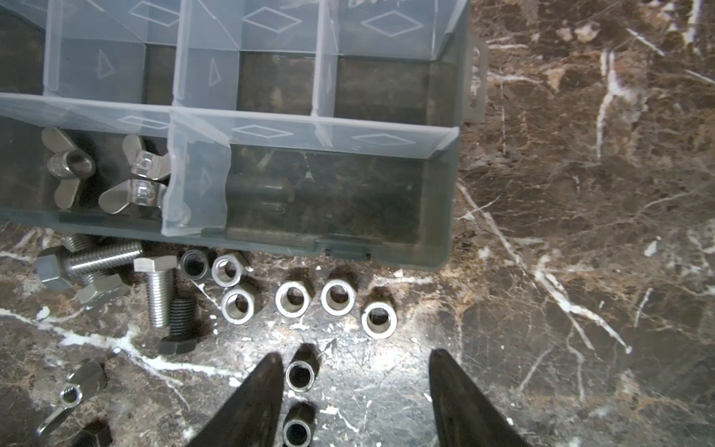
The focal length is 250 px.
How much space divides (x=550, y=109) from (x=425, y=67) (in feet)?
0.302

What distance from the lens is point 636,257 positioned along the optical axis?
0.173m

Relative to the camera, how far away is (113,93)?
0.166 metres

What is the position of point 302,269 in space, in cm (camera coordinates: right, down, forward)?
(-4.0, 3.3, 18.4)

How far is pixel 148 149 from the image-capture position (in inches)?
7.36

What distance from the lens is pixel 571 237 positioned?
0.175m

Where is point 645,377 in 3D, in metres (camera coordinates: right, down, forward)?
(0.199, 0.100, 0.173)

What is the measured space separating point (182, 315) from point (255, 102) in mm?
151

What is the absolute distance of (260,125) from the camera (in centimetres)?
13.7

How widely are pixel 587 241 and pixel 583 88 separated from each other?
10.0cm

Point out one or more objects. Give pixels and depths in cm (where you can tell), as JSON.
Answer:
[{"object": "box", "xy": [440, 212]}, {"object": "loose nuts", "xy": [336, 296], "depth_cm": 18.3}]

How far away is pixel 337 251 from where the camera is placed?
135 mm

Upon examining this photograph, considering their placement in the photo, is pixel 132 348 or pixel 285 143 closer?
pixel 285 143

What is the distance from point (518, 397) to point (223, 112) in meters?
0.252

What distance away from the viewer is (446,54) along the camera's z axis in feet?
0.516

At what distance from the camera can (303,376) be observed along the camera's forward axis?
180 mm
